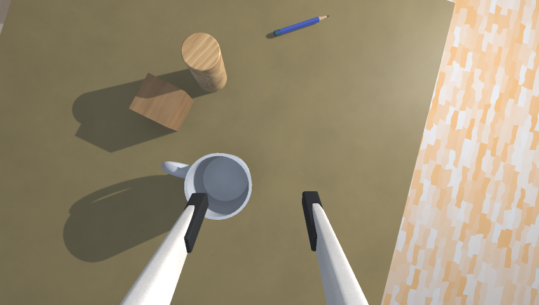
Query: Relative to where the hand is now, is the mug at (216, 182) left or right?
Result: left
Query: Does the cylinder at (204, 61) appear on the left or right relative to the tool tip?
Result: left
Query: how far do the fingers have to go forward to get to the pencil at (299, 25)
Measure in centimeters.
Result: approximately 25.9 cm
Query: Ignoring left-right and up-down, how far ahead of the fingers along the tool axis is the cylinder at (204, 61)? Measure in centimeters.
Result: approximately 14.3 cm
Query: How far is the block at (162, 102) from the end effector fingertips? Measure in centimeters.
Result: approximately 19.6 cm
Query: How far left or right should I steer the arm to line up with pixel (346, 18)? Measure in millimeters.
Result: 123 mm right
